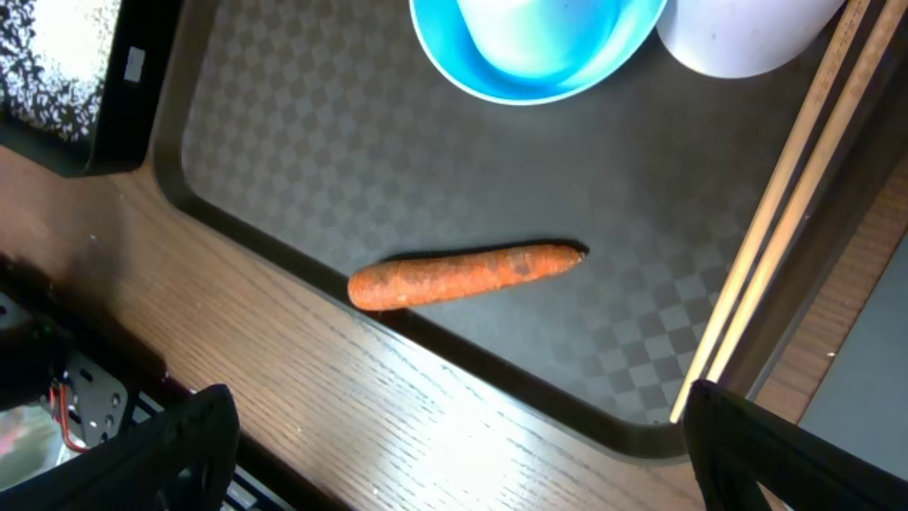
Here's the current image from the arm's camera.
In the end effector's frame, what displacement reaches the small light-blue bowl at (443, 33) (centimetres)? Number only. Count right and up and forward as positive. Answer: -0.4, 7.6, 18.1
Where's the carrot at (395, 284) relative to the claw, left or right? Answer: left
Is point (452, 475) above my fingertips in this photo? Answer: no
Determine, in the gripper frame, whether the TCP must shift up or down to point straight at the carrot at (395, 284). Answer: down
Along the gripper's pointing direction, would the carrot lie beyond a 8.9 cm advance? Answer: yes
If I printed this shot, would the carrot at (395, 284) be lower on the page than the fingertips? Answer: no
